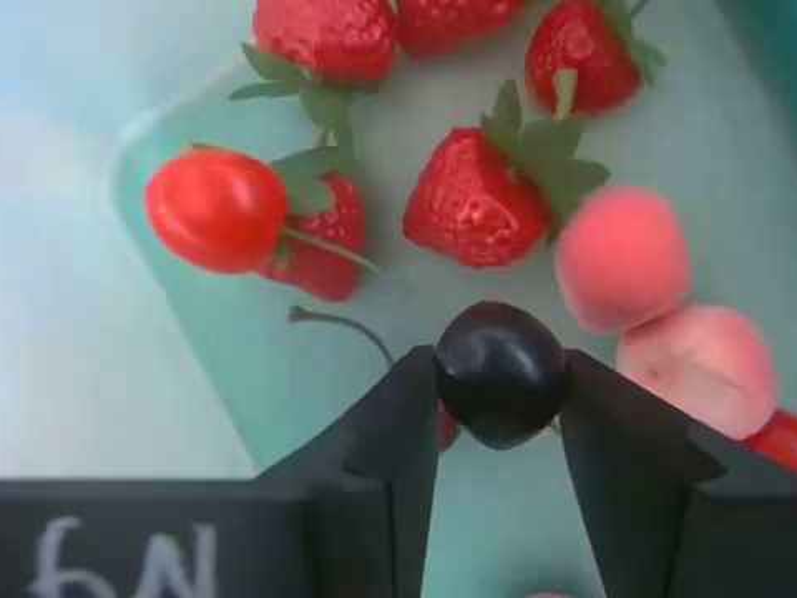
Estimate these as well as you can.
The dark cherry located at (498, 351) less wide than 2 in? (yes/no)
yes
